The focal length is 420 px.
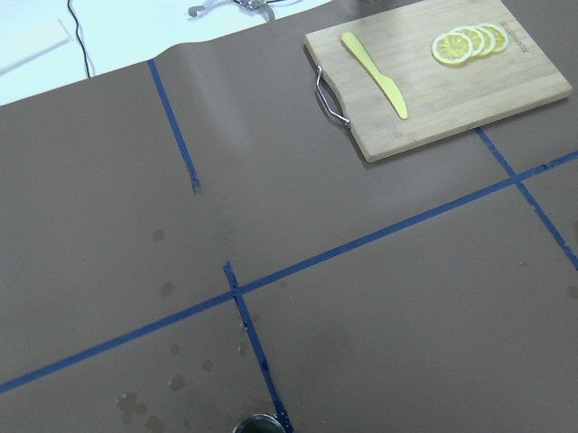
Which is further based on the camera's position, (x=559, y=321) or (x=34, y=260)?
(x=34, y=260)

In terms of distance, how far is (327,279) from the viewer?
1.691 feet

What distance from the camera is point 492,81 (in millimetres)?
611

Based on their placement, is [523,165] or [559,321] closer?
[559,321]

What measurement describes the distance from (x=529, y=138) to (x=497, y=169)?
0.244ft

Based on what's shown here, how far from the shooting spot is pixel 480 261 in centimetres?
52.2

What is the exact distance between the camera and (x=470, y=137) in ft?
1.950

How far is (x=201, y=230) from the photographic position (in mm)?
543

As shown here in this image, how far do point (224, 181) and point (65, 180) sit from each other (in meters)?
0.218

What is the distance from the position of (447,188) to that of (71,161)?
0.518 metres

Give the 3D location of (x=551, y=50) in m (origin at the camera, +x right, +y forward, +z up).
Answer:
(0.413, 0.658, 0.265)

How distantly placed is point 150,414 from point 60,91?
48.6 centimetres

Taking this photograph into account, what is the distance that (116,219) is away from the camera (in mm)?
551

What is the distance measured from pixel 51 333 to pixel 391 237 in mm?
427

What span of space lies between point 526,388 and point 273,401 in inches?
11.01

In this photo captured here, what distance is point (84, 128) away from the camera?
0.609m

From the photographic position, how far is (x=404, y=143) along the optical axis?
0.572m

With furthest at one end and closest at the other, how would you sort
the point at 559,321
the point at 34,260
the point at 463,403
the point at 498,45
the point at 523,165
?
the point at 498,45 → the point at 523,165 → the point at 34,260 → the point at 559,321 → the point at 463,403

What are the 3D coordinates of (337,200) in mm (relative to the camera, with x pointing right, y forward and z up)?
(63, 558, 24)

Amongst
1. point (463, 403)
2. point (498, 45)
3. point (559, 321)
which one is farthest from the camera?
point (498, 45)

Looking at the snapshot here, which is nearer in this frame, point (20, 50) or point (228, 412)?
point (228, 412)

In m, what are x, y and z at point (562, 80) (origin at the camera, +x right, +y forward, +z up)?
(0.399, 0.611, 0.203)

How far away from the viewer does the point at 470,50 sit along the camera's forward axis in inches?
24.58
